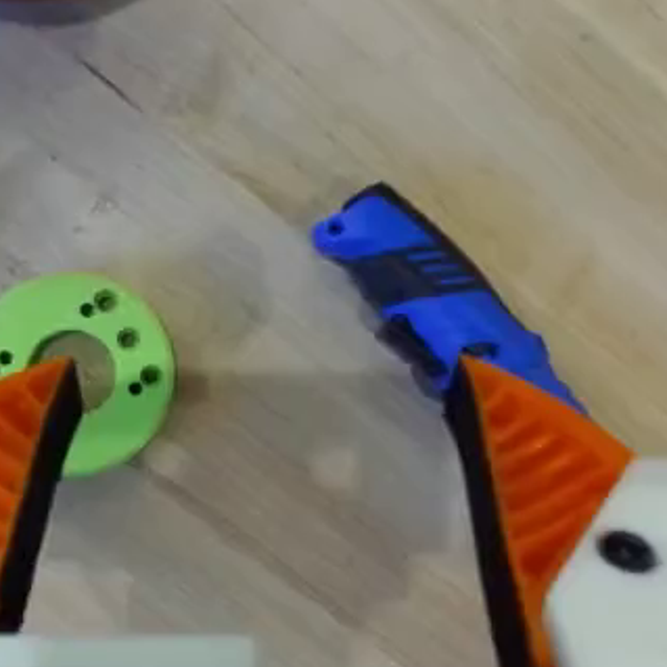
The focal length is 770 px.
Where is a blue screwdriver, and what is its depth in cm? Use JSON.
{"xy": [446, 312], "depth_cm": 34.1}
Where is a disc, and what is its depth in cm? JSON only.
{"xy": [36, 314], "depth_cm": 32.8}
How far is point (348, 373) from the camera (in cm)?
37.0
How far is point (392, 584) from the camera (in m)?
0.368
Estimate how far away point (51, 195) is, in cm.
35.2
